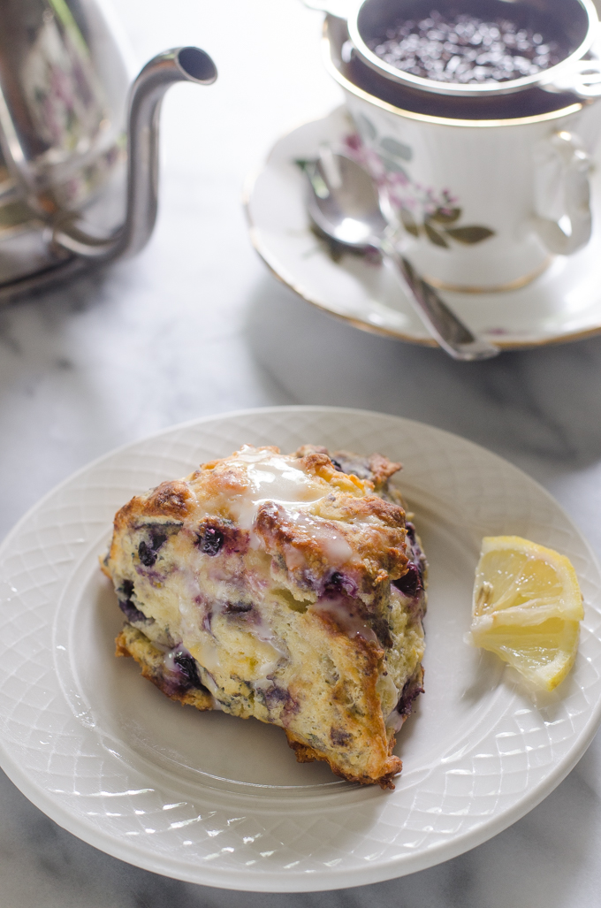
The range from the camera to the point at (486,763) is 0.33 metres.
Looking at the teapot spout and the lemon wedge, what sits nearer the lens is the lemon wedge.
The blueberry scone appears at a camera distance of 0.34 metres.
Between the silver spoon and the point at (304,469), the more distant from the lens is the silver spoon.
